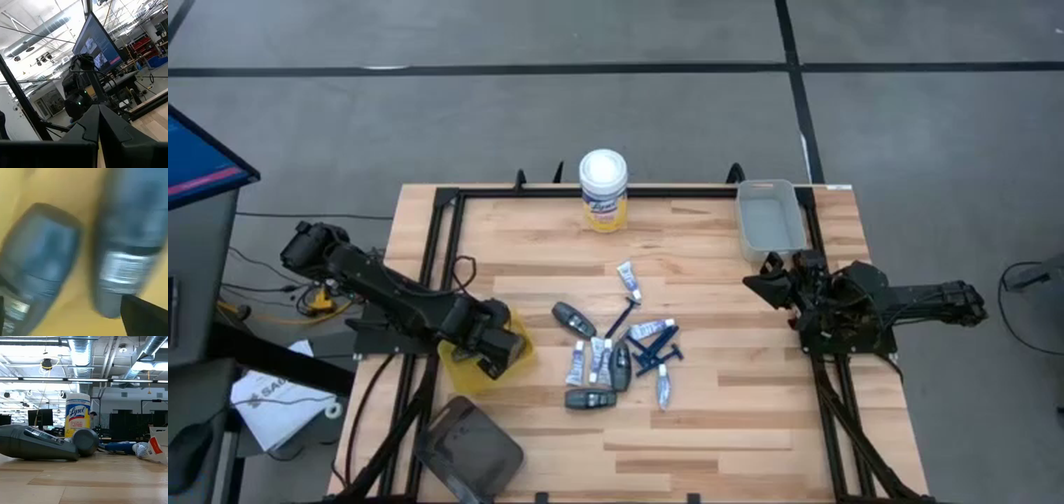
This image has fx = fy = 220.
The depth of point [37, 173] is 147 millimeters.
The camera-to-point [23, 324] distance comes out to 136 millimeters.
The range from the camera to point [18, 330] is 137 millimeters.
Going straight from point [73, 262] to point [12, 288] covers 40 millimeters.
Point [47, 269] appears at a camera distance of 124 millimeters.
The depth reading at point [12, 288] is 127 millimeters.
